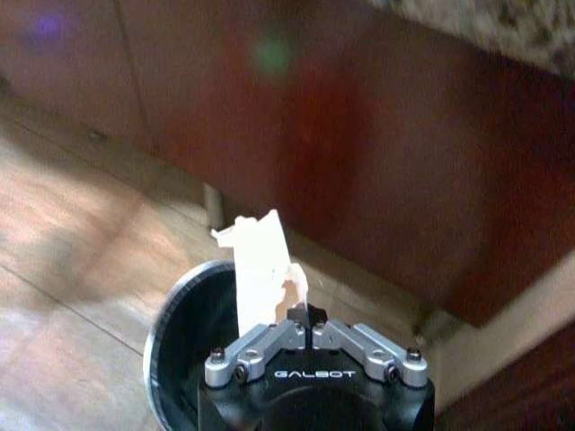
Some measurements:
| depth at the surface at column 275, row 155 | 0.535 metres |
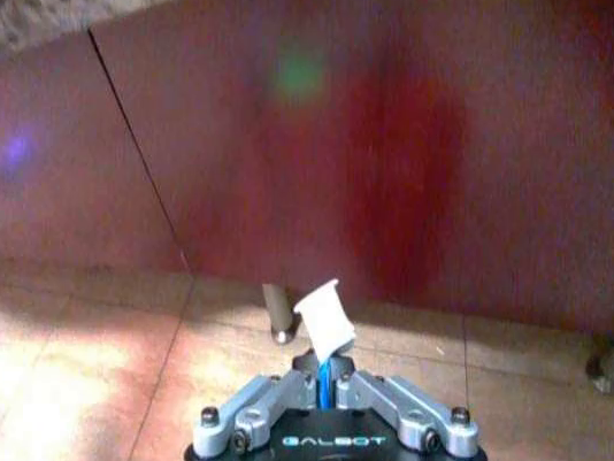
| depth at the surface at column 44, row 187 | 0.582 metres |
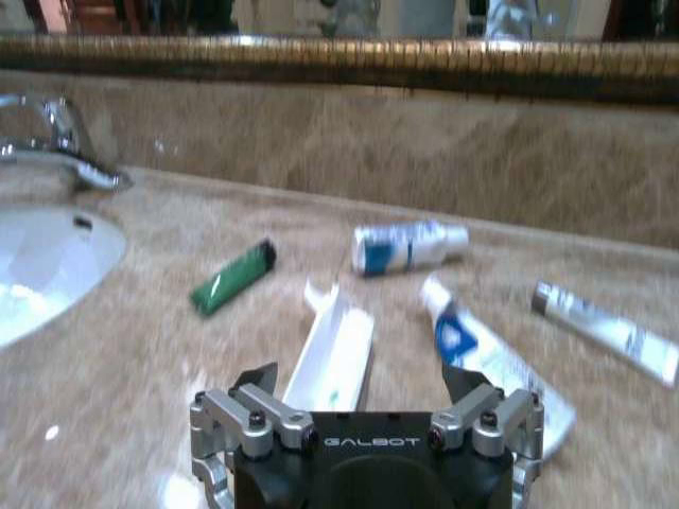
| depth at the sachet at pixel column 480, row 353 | 0.300 metres |
